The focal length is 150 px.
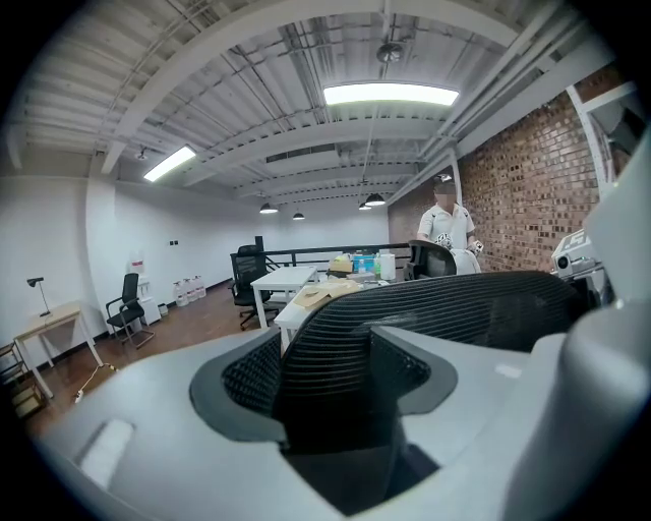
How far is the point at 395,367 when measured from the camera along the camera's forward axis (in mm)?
65

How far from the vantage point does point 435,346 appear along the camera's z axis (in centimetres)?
5.5

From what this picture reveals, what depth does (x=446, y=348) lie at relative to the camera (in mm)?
52

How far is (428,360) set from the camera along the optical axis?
0.047m
